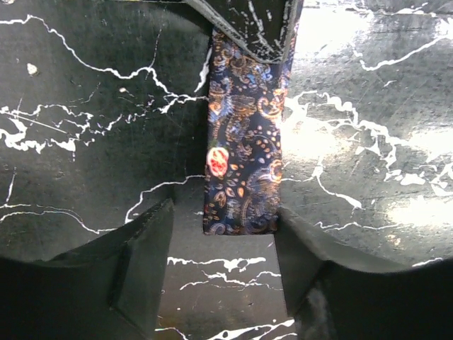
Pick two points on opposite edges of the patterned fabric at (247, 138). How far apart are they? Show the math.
Physical size ≈ 7.8 cm
Edge pixels: (241, 234), (253, 58)
Apparent size = √((253 − 241)² + (234 − 58)²) = 176 px
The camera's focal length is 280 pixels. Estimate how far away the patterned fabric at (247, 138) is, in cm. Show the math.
Depth = focal length × physical size / apparent size = 280 × 7.8 / 176 = 12.4 cm
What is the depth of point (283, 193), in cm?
16.0
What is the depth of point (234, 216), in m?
0.126
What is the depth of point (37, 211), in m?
0.151
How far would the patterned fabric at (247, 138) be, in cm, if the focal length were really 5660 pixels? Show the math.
Depth = focal length × physical size / apparent size = 5660 × 7.8 / 176 = 250.8 cm
